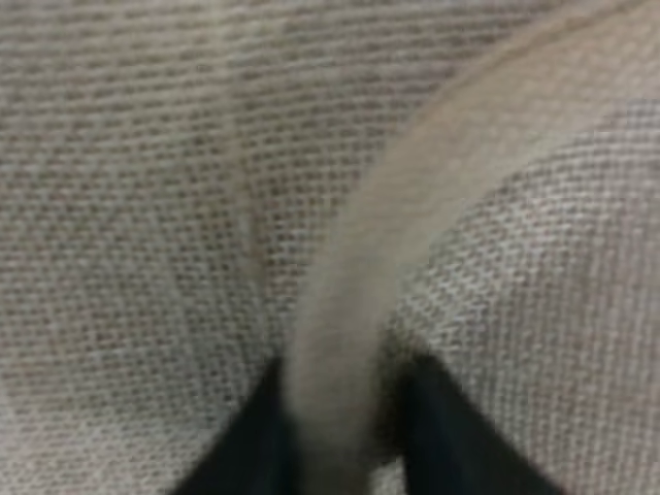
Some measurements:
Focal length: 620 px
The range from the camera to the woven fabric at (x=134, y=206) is 0.111 m.
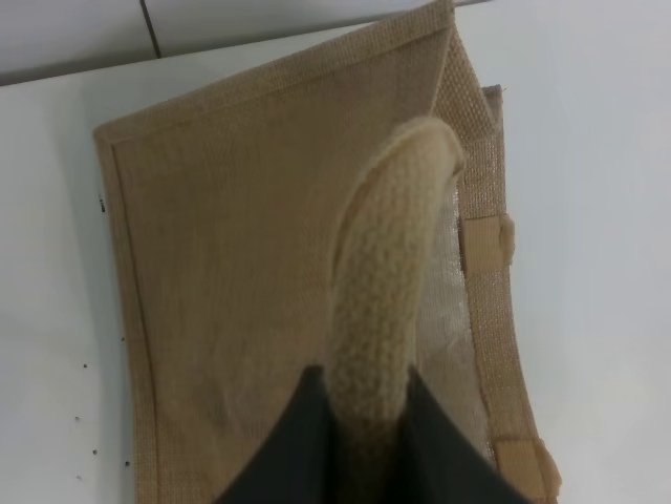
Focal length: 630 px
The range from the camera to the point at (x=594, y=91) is 0.477 m.
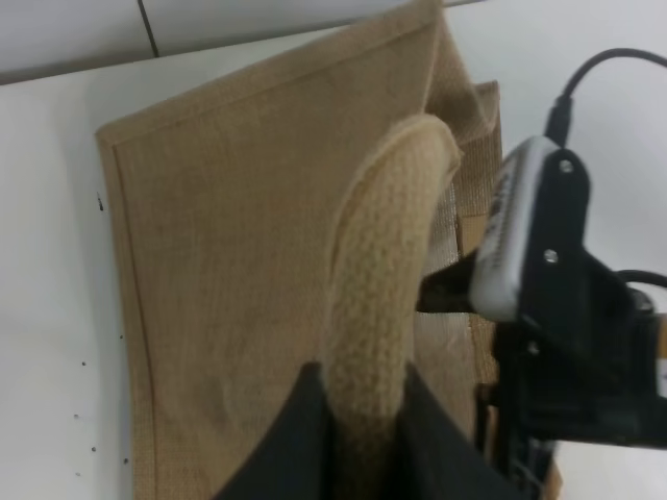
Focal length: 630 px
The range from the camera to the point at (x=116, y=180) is 0.450 m.
